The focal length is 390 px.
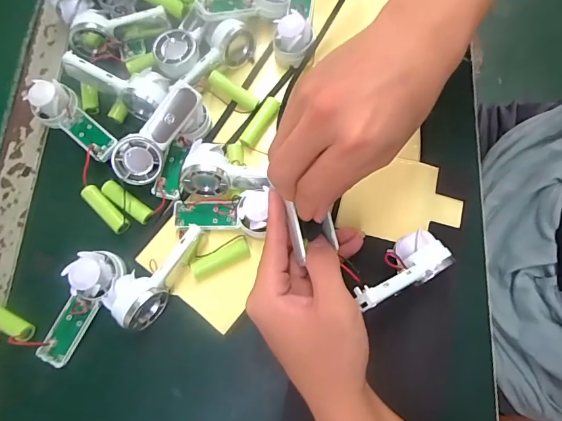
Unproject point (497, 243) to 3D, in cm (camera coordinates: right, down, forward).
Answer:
(23.2, 3.6, 41.4)

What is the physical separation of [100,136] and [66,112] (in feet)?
0.122

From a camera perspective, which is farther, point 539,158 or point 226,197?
point 539,158

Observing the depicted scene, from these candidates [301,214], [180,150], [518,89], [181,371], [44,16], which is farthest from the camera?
[518,89]

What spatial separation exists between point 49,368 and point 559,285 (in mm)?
448

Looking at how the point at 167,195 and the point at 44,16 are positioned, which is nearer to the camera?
the point at 167,195

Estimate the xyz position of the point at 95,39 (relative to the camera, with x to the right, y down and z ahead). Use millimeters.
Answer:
(-179, -164, 372)

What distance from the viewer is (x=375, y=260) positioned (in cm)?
31.9

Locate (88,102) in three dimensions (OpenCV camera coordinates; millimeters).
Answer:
(-179, -100, 360)

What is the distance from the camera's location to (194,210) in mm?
332

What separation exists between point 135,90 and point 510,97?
1186 mm

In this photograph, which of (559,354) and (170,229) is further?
(559,354)

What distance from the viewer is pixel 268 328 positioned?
0.823 ft

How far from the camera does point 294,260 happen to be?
0.303m

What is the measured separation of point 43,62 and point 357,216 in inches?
13.67

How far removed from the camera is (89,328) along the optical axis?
0.312 meters

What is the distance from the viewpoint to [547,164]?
1.262 feet

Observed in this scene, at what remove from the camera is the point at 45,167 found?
36.2 cm

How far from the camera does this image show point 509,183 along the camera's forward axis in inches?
16.47

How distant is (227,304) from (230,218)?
0.072 m

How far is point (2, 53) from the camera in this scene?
3.260 feet

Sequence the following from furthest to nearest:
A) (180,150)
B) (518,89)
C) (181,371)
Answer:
1. (518,89)
2. (180,150)
3. (181,371)

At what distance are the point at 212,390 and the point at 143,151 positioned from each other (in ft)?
0.658
